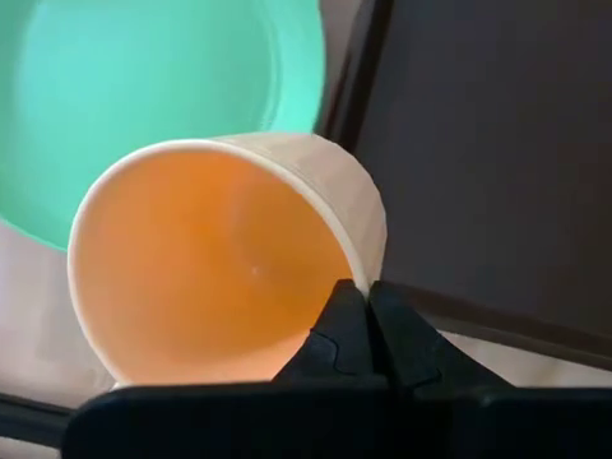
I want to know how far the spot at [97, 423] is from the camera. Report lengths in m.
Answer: 0.036 meters
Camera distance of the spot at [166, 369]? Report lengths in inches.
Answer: 5.4 inches
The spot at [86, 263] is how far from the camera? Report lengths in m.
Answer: 0.128 meters
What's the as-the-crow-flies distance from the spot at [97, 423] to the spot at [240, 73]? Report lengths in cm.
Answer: 28.5 centimeters
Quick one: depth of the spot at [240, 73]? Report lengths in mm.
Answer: 291 millimeters
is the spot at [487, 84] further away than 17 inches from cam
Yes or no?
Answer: no
